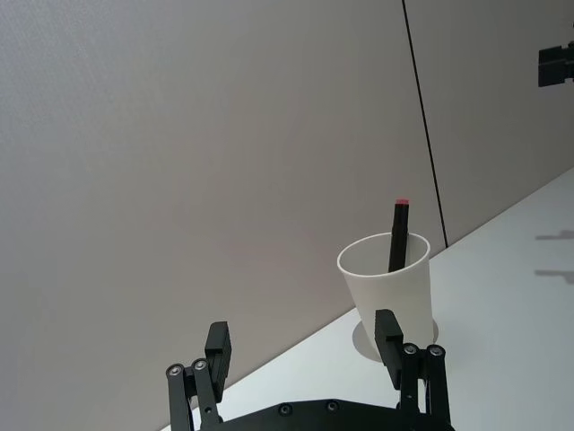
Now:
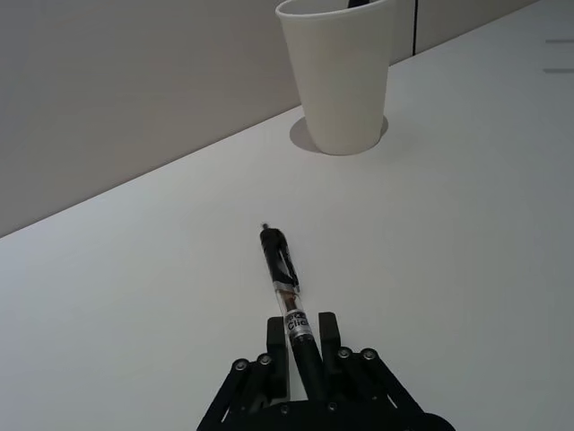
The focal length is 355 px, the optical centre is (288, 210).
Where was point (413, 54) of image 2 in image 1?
[447, 246]
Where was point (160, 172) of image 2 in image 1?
[247, 382]
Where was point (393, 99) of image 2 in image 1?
[437, 298]
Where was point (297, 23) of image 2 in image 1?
[355, 279]
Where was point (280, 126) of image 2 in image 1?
[343, 329]
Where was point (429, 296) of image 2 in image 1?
out of view
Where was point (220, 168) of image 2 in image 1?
[298, 378]
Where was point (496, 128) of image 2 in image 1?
[535, 332]
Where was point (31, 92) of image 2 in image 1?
[161, 333]
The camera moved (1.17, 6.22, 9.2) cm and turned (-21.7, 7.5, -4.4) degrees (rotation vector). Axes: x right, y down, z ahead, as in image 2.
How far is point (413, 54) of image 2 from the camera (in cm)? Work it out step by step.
Same point in image 1: (447, 246)
Lens distortion: small
With the camera's turn undone = (447, 246) rotated by (21.7, -7.5, 4.4) degrees = (399, 121)
Parallax in y = 121 - 54 = 67 px
Pixels from centre = 121 - 210 = -89 px
Depth = (focal length × move down - pixels from centre × move ahead) / parallax = (355 × 6.22 - (-89) × 9.2) / 67 = (2208.1 - (-818.8)) / 67 = 3026.9 / 67 = 45.2 cm
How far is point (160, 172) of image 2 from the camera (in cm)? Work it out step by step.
Same point in image 1: (247, 382)
Lens distortion: small
With the camera's turn undone = (247, 382) rotated by (21.7, -7.5, 4.4) degrees = (198, 233)
Parallax in y = 233 - 172 = 61 px
Pixels from centre = 233 - 210 = 23 px
Depth = (focal length × move down - pixels from centre × move ahead) / parallax = (355 × 6.22 - 23 × 9.2) / 61 = (2208.1 - 211.6) / 61 = 1996.5 / 61 = 32.7 cm
